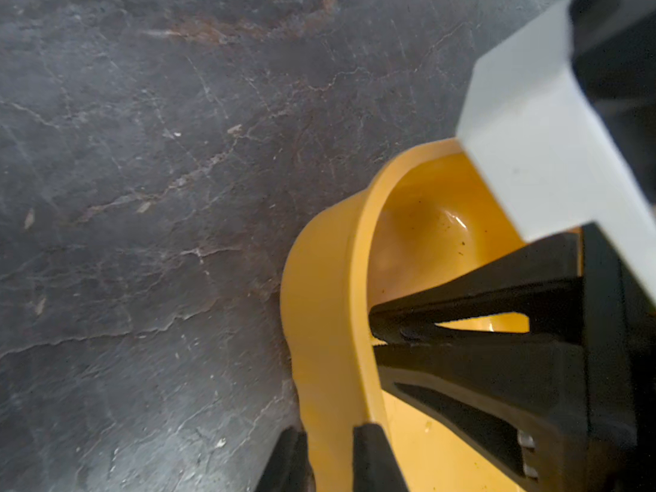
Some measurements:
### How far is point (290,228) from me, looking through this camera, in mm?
about 177 mm

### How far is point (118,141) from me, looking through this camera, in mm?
about 138 mm

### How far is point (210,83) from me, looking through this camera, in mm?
about 160 mm

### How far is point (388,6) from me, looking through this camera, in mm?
about 230 mm

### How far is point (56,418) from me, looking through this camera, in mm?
about 122 mm

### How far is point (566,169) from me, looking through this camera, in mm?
about 67 mm

